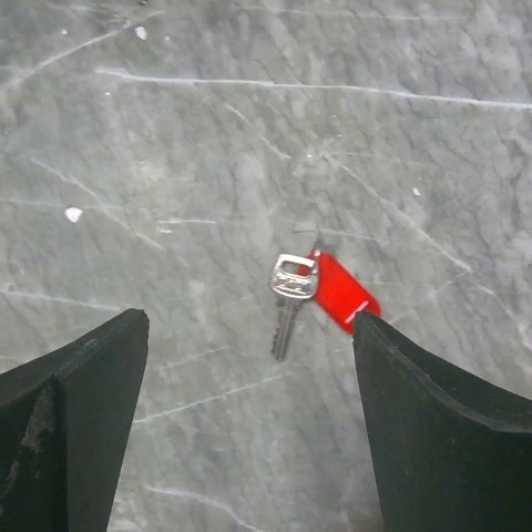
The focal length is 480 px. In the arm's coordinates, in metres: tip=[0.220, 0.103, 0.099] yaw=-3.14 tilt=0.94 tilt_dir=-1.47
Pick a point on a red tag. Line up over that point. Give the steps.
Red tag: pixel (343, 296)
Going straight down, the gripper lands at: (277, 312)
Gap right in the picture ≈ 0.032 m
Gap up in the picture ≈ 0.009 m
Picture right, in the arm's axes = (cos(yaw), sin(yaw)) = (cos(-3.14), sin(-3.14)) = (-1.000, -0.002)
Picture up, in the arm's axes = (-sin(yaw), cos(yaw)) = (0.002, -1.000)
Move = gap right × picture right + gap up × picture up = 0.032 × (-1.000, -0.002) + 0.009 × (0.002, -1.000) = (-0.032, -0.009) m
Goal = tip + move = (0.220, 0.103) + (-0.032, -0.009) = (0.188, 0.094) m
Length of the move = √((-0.032)² + (-0.009)²) = 0.033 m
Lined up before moving (within 0.02 m)? 0.033 ≥ 0.02, so no
